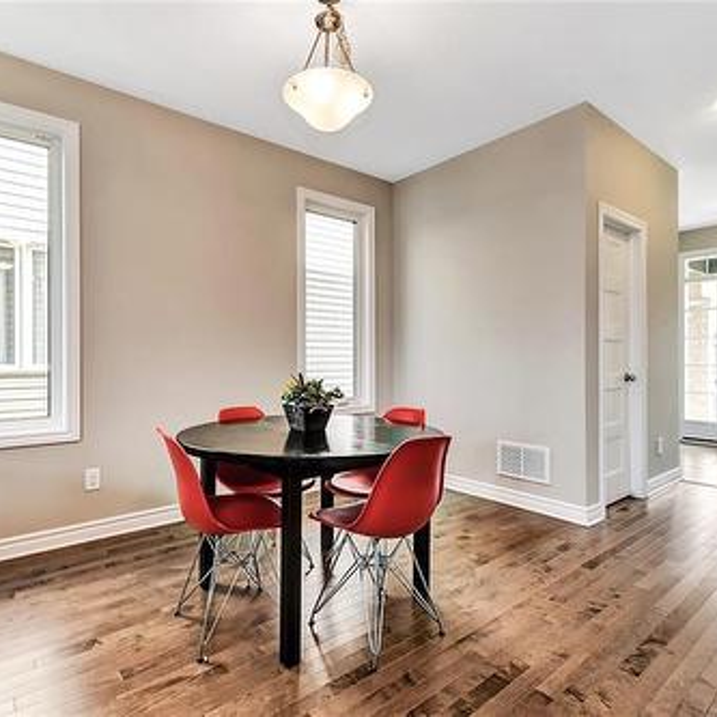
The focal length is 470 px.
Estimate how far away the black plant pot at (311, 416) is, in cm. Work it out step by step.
Endpoints: (282, 406), (333, 410)
Actual span ≈ 24.0 cm
Span in the image = sqrt((333 - 282)^2 + (410 - 406)^2) = 51 px
Depth = focal length * actual span / span in the image = 470 * 24.0 / 51 = 221.2 cm
